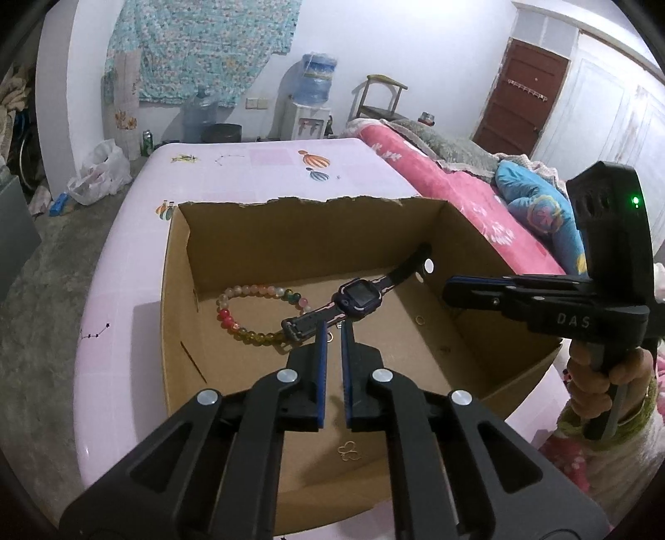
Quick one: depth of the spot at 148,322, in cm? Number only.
20.2
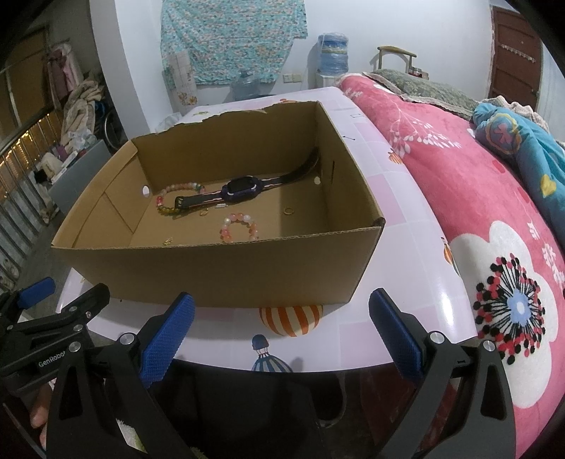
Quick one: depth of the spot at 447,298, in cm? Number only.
15.7
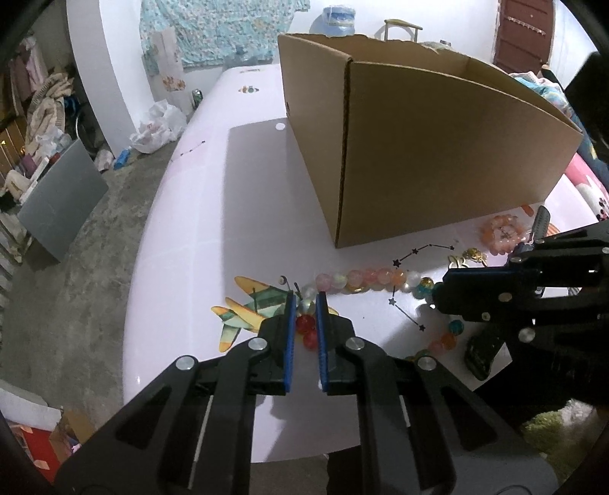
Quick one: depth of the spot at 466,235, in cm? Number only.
15.4
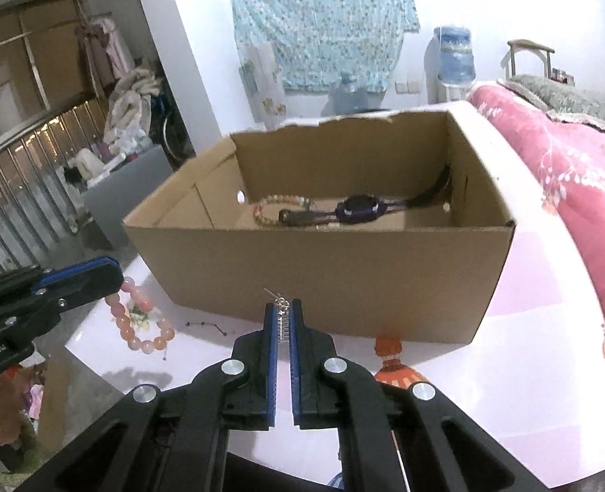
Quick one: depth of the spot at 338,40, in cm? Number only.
158.8
